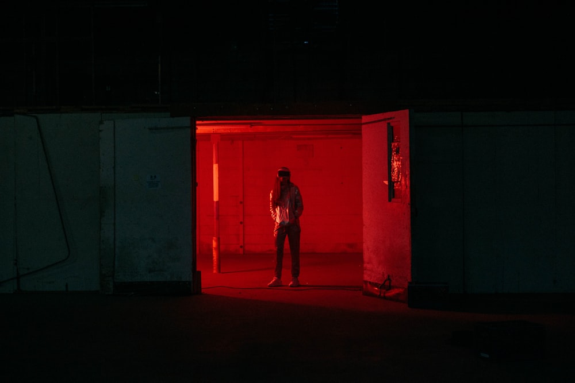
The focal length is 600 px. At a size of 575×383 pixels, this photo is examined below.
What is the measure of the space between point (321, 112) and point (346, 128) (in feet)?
11.6

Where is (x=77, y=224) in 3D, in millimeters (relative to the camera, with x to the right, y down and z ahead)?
(-3292, 513, 9344)

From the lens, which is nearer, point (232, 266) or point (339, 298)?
point (339, 298)

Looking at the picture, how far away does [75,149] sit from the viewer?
9.38 m

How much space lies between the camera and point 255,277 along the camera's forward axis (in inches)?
424

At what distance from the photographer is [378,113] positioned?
9039 millimetres

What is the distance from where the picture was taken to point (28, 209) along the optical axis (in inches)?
369

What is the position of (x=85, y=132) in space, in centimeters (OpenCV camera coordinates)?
(-316, -93, 937)

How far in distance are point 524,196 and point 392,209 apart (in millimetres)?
2171

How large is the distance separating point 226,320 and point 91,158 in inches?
148

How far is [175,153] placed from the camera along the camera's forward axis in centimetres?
902

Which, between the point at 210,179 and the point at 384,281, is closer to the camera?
the point at 384,281

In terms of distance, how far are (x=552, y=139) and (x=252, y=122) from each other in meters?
4.83

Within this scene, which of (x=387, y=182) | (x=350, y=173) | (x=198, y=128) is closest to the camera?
(x=387, y=182)

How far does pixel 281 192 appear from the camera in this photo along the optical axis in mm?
9891

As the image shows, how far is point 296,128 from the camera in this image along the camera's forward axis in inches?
486

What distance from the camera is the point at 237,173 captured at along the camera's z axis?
14.4 meters

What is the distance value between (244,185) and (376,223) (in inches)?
239

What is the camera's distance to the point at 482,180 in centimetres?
906

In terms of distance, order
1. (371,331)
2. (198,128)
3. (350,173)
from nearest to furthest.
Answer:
(371,331) < (198,128) < (350,173)

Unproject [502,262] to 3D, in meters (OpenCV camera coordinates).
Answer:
(3.26, 1.08, 9.03)

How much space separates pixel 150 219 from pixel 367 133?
3.53 metres

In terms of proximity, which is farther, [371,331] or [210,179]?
[210,179]
